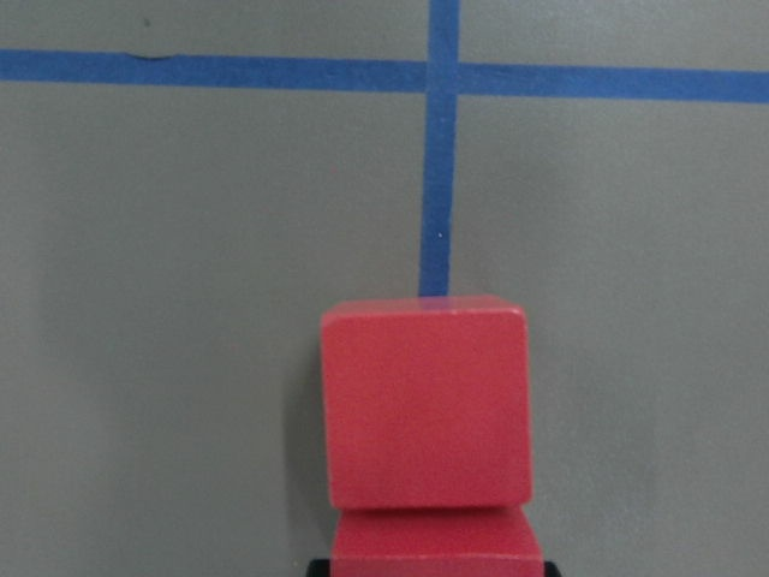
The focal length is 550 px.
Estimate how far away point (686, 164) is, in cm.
18.0
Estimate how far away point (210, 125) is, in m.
0.184
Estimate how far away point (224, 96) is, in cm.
18.3
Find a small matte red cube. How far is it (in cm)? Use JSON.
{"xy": [433, 545], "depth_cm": 12.9}
